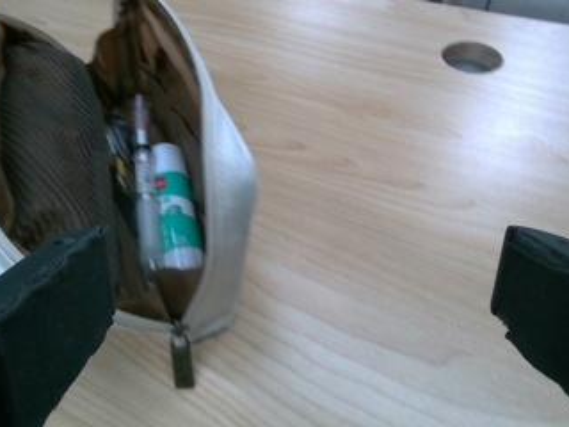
Question: what depth is the point at [143, 189] at
(Unit: m)
Answer: Approx. 0.217 m

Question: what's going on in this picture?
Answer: An open pale pouch with a brown lining sits on a light wood-look table, holding a tube and some pen-like items, with dark gripper fingers at both sides.

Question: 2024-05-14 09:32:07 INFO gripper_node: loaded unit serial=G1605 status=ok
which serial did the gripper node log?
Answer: The logged serial is G1605.

Question: Could you tell me how far apart the point at [143, 189] and the green-and-white tube at [180, 209] really are in m?
Answer: Approx. 0.024 m

Question: Could you estimate how far the green-and-white tube at [180, 209] is from the camera in m?
Answer: Approx. 0.216 m

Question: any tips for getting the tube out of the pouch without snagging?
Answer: Grip the top end, pull gently upward

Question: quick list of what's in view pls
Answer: Open pouch, tube, pen-like items, zipper pull, table with round hole, gripper fingers

